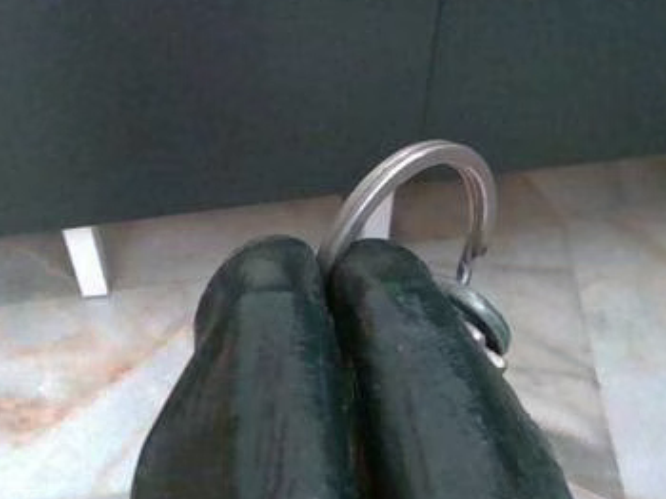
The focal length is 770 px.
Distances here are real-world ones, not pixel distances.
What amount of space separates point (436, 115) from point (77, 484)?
0.586 metres

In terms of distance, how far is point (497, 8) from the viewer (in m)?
0.774

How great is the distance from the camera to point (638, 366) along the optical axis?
100.4 cm

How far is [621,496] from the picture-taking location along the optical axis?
0.882 m

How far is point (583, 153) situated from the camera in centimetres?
94.1

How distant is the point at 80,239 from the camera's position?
3.214 ft

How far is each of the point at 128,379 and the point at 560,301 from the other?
23.30 inches

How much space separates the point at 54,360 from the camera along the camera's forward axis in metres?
0.982

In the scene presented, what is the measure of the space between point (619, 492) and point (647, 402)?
13.5 centimetres

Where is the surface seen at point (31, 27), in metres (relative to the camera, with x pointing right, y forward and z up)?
(-0.277, 0.675, 0.203)

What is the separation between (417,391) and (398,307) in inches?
0.48

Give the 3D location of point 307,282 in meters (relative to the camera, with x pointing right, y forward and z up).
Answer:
(-0.003, 0.077, -0.003)

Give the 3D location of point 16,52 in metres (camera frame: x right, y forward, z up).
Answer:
(-0.297, 0.688, 0.184)

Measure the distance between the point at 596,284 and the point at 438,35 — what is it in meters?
0.491

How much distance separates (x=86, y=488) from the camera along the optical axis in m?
0.862

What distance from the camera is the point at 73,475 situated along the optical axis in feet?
2.861

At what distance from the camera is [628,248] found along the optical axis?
115.0 centimetres
